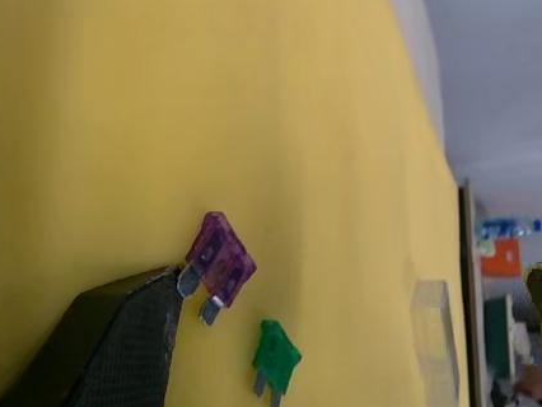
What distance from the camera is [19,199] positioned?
7.3 centimetres

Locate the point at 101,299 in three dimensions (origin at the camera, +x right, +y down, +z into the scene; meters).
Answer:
(-0.024, 0.014, 0.073)

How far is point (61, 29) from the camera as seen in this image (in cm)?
8.5

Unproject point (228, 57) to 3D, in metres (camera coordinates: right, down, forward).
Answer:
(-0.011, -0.038, 0.134)

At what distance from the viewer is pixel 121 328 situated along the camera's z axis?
69 mm

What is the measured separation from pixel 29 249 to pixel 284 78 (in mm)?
112

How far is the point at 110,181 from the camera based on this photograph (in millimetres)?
90

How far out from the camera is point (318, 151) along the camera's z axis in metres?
0.190

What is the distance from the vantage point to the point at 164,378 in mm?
84

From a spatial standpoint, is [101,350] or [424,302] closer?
[101,350]

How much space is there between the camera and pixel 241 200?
0.131 meters

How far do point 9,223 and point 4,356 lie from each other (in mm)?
18

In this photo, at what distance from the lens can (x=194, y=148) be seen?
115 millimetres

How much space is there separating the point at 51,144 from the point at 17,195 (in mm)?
11

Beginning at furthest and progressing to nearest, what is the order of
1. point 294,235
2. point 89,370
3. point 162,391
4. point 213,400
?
point 294,235 → point 213,400 → point 162,391 → point 89,370

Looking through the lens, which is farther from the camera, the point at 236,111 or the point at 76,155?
the point at 236,111

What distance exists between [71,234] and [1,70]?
1.00 inches
